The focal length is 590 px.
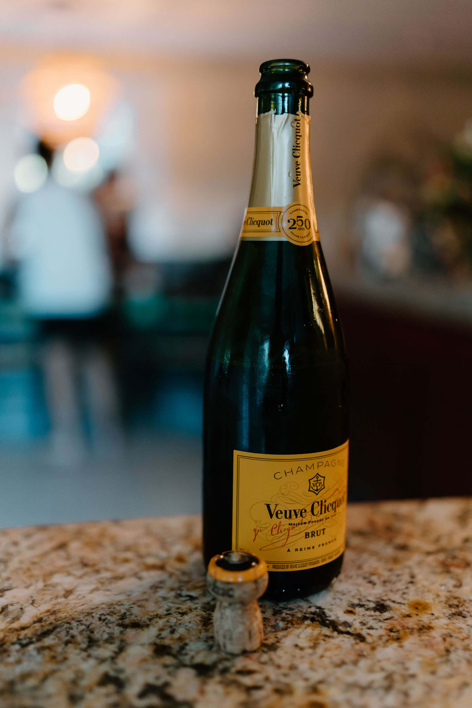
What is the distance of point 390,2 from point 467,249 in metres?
1.76

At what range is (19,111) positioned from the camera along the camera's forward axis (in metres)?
4.16

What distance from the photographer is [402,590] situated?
0.48 meters

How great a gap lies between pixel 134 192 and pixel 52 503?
291 centimetres

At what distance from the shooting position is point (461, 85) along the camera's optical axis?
434 cm

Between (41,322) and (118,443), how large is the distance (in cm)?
84

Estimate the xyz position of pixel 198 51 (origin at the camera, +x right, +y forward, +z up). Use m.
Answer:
(-0.25, 4.03, 2.06)

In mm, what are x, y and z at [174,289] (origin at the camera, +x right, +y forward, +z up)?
(-397, 3822, 419)

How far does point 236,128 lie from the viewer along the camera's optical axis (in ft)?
14.4

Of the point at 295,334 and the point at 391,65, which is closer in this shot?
the point at 295,334

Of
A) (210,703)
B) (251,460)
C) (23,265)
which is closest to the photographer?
(210,703)

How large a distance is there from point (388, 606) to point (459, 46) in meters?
4.04

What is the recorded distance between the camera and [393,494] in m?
1.71

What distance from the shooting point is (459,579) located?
498 mm

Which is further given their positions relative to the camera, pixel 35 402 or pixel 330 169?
pixel 330 169

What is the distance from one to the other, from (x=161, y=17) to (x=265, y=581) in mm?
3588

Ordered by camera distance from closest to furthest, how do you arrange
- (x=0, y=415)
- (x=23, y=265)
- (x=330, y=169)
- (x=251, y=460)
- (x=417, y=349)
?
(x=251, y=460) < (x=417, y=349) < (x=0, y=415) < (x=23, y=265) < (x=330, y=169)

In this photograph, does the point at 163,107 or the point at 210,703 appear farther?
the point at 163,107

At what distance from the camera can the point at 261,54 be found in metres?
3.95

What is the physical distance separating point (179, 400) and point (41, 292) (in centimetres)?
98

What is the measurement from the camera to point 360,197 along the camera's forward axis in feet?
13.9

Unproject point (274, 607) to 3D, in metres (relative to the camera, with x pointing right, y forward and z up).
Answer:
(0.03, 0.46, -0.20)

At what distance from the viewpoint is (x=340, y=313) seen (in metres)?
2.47
